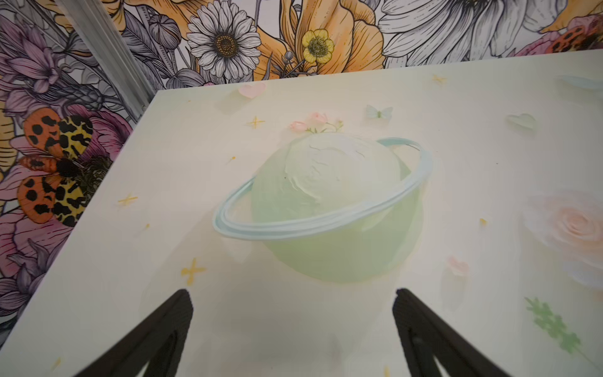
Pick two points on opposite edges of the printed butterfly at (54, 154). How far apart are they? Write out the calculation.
Actual span: about 12.4 cm
Endpoints: (50, 219), (58, 115)
Span in pixels = sqrt((58 - 50)^2 + (219 - 115)^2) = 104 px
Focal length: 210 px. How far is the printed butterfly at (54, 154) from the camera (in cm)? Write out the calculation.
Depth = focal length * actual span / span in pixels = 210 * 12.4 / 104 = 25.0 cm
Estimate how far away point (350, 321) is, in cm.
16.5
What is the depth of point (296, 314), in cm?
16.9
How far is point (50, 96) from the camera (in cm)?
26.4
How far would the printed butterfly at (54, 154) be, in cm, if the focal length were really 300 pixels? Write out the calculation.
Depth = focal length * actual span / span in pixels = 300 * 12.4 / 104 = 35.8 cm
